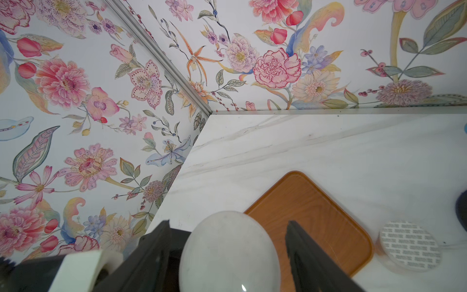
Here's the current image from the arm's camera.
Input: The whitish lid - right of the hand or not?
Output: yes
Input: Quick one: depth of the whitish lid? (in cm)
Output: 20.9
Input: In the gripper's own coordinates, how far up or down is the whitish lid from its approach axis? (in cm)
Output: down: 12.0
